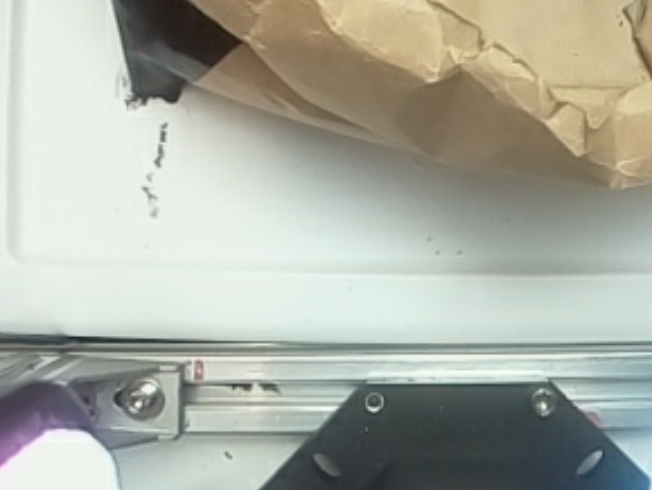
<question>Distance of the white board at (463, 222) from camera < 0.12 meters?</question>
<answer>No.</answer>
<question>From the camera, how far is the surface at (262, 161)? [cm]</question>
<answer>Approx. 28.7 centimeters.</answer>
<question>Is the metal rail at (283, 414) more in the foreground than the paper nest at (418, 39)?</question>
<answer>No.</answer>
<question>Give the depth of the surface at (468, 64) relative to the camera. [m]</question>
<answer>Approx. 0.162 meters.</answer>
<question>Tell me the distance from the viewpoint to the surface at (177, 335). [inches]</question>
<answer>Approx. 11.5 inches.</answer>
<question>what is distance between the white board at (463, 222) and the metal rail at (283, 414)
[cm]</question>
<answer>Approx. 10.0 centimeters.</answer>
